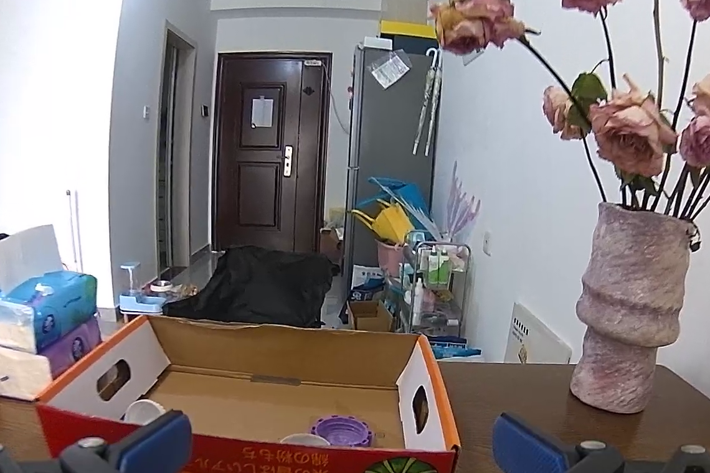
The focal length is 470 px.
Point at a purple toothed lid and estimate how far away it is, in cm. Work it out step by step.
Position in the image: (344, 431)
Edge pixels: (311, 429), (372, 432)
Span in pixels = √((372 − 311)² + (432 − 429)²) = 61 px
Physical span ≈ 5.4 cm
Distance = focal length × physical span ÷ span in pixels = 470 × 5.4 ÷ 61 = 41.6 cm
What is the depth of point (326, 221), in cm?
467.0
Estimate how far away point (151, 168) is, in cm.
308.4
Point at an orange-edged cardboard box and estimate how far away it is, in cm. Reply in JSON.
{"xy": [250, 386], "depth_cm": 51.3}
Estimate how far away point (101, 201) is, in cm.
243.9
